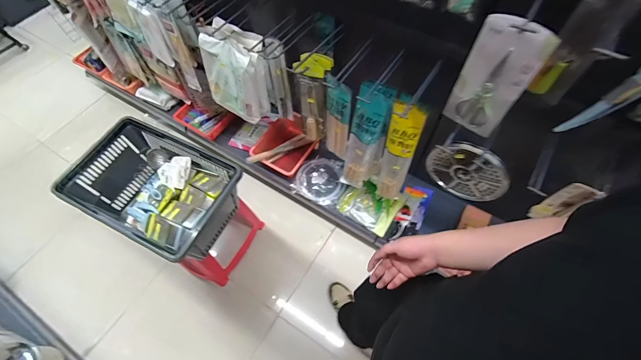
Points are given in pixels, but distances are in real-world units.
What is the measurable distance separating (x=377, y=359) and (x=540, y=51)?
587mm

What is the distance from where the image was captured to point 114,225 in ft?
2.83

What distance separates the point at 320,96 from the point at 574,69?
0.65m

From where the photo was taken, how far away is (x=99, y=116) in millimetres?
2023

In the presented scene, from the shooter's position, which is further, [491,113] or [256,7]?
[256,7]

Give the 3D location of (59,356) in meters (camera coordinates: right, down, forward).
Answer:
(-0.987, 0.669, 1.157)

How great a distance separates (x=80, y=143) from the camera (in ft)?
6.44

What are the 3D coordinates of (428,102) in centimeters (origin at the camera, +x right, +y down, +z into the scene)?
(43.6, -31.4, 123.2)

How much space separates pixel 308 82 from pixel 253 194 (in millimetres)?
1344

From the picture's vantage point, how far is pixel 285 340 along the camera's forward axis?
1391mm

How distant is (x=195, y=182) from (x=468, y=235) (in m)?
0.82

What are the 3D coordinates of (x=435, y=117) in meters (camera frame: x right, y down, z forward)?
(0.470, -0.255, 1.251)

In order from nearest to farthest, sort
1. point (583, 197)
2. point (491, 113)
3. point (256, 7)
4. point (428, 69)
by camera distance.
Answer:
point (491, 113), point (583, 197), point (428, 69), point (256, 7)

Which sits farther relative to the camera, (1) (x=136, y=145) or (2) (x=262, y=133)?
(2) (x=262, y=133)

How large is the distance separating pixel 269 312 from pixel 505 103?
1236mm

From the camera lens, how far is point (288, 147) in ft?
5.13

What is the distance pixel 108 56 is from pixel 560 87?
79.58 inches

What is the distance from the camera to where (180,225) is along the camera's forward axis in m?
0.89

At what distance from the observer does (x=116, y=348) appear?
4.436 ft

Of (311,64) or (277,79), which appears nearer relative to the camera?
(311,64)

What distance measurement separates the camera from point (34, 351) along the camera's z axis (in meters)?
1.10

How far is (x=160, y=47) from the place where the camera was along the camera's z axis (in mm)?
1262

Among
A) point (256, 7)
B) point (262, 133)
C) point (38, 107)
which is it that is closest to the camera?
point (256, 7)
